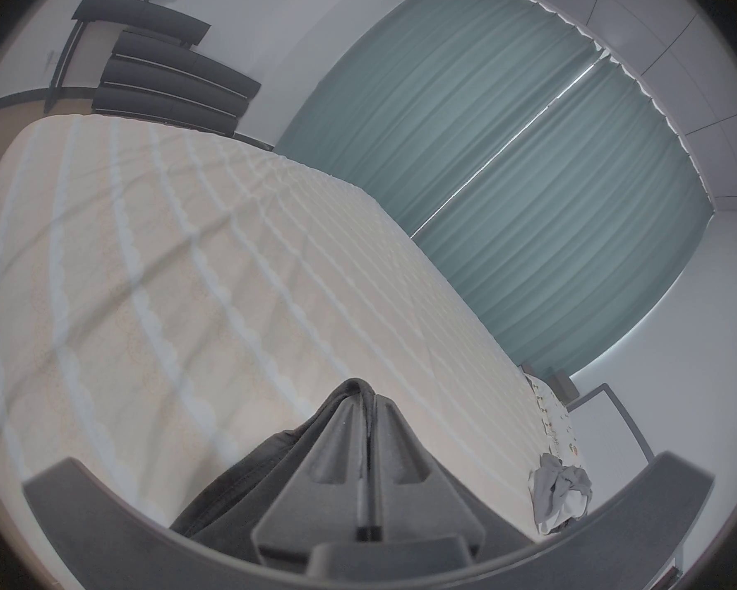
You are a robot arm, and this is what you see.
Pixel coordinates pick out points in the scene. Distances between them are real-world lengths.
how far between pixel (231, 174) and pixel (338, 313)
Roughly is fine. Approx. 0.33 metres.
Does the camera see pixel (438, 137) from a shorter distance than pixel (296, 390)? No.
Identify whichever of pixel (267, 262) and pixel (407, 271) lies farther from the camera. Pixel (407, 271).
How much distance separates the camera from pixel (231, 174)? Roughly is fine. Approx. 0.33 metres.
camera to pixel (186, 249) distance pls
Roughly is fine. Approx. 0.19 metres.
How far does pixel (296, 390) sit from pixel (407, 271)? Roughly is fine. Approx. 0.57 metres.
